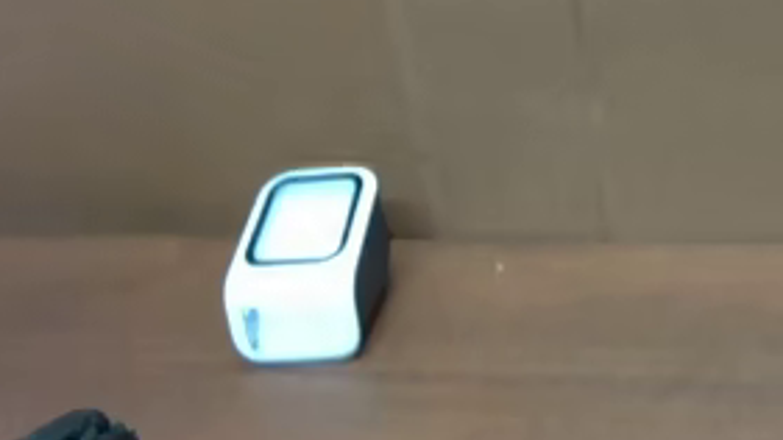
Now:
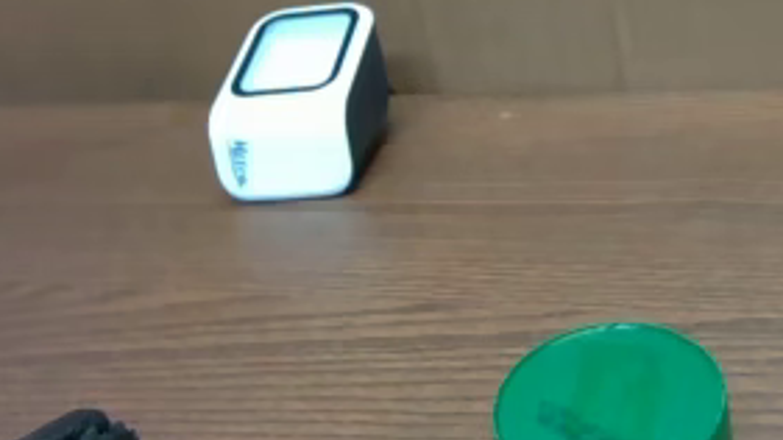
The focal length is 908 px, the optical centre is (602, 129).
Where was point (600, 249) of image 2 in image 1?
[593, 427]
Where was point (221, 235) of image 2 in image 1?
[236, 403]
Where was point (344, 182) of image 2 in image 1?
[352, 347]
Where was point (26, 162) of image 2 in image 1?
[38, 308]
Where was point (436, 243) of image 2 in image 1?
[440, 418]
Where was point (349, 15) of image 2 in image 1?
[354, 180]
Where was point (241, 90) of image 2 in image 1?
[254, 259]
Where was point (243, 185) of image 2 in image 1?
[257, 349]
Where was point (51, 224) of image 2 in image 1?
[69, 384]
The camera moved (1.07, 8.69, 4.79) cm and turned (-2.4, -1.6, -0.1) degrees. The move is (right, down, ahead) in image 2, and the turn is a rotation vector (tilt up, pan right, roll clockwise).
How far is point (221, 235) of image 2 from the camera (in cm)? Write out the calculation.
Match in image 1: (236, 403)
Lens distortion: small
With the camera's turn undone = (236, 403) rotated by (2.4, 1.6, 0.1) degrees = (269, 359)
Disparity in y = 359 - 235 = 124 px
Pixels from centre = 359 - 129 = 230 px
Depth = (focal length × move down - pixels from centre × move ahead) / disparity = (908 × 8.69 - 230 × 4.79) / 124 = (7890.52 - 1101.7) / 124 = 6788.82 / 124 = 54.7 cm
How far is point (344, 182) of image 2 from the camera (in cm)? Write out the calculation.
Match in image 1: (352, 347)
Lens distortion: small
With the camera's turn undone = (352, 347) rotated by (2.4, 1.6, 0.1) degrees = (381, 305)
Disparity in y = 305 - 182 = 123 px
Pixels from centre = 305 - 129 = 176 px
Depth = (focal length × move down - pixels from centre × move ahead) / disparity = (908 × 8.69 - 176 × 4.79) / 123 = (7890.52 - 843.04) / 123 = 7047.48 / 123 = 57.3 cm
